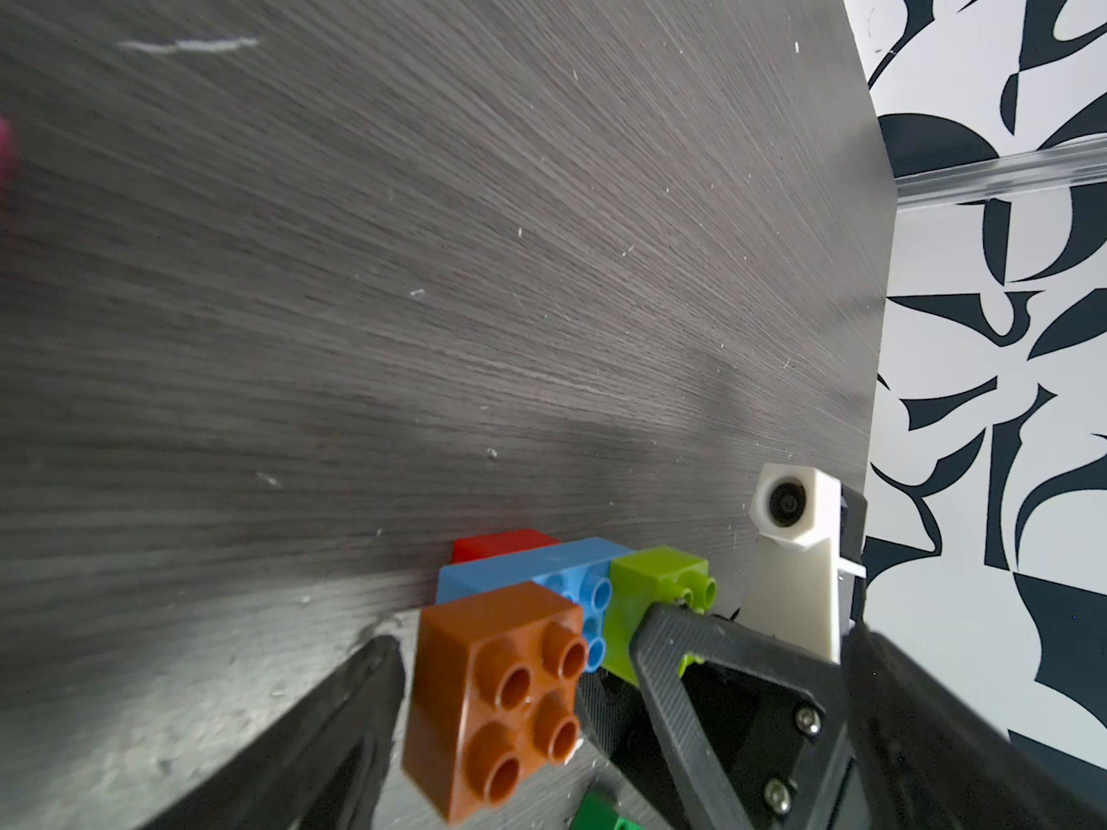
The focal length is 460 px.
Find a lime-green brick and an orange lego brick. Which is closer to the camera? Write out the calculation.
Lime-green brick: at (658, 575), depth ≈ 13.9 cm
Orange lego brick: at (501, 647), depth ≈ 8.9 cm
Depths: 8.9 < 13.9
Answer: orange lego brick
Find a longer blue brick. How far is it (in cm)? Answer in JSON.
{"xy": [571, 566], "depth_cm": 13.4}
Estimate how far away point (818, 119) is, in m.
0.384
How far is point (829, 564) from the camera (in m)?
0.188
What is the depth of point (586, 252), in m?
0.183
